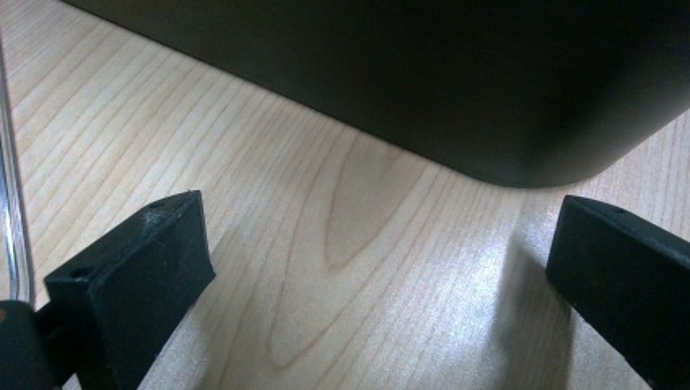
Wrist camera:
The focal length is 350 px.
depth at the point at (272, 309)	9.2 cm
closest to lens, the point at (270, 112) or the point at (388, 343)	The point at (388, 343)
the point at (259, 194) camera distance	10.5 cm
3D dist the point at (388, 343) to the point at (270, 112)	8.0 cm
